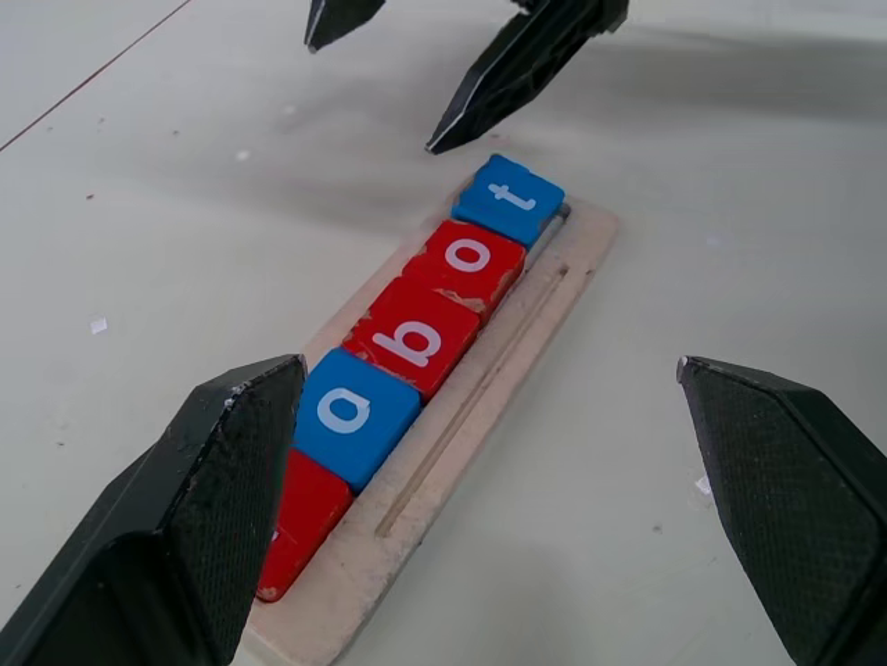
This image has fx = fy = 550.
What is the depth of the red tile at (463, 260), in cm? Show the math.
Physical size ≈ 3.1 cm
Edge pixels: (428, 240), (508, 287)
Apparent size = √((508 - 428)² + (287 - 240)²) = 93 px
Depth = focal length × physical size / apparent size = 550 × 3.1 / 93 = 18.3 cm
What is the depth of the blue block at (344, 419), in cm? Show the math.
Physical size ≈ 3.0 cm
Edge pixels: (314, 461), (380, 371)
Apparent size = √((380 - 314)² + (461 - 371)²) = 112 px
Depth = focal length × physical size / apparent size = 550 × 3.0 / 112 = 14.7 cm
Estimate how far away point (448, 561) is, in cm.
13.2
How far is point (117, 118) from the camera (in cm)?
24.0
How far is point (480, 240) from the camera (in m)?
0.183
